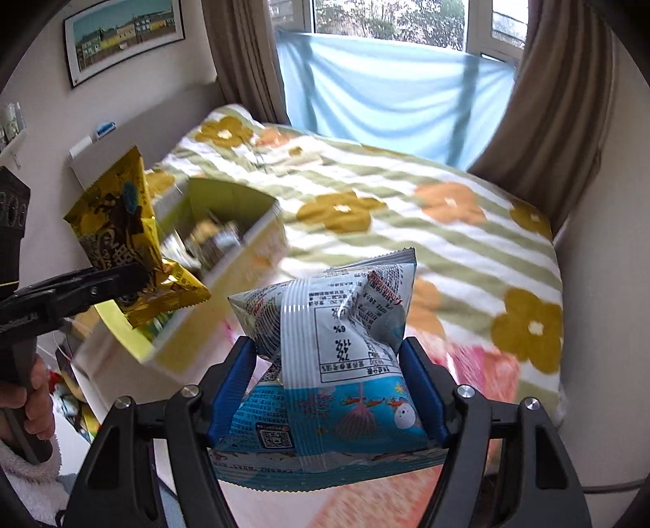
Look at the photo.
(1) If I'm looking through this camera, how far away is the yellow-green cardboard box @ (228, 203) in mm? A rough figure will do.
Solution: 389 millimetres
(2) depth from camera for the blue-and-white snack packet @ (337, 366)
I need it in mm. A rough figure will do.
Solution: 81 millimetres
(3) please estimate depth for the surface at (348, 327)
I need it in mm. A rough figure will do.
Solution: 88 millimetres
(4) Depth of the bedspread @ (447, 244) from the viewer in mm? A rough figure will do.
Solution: 639 millimetres
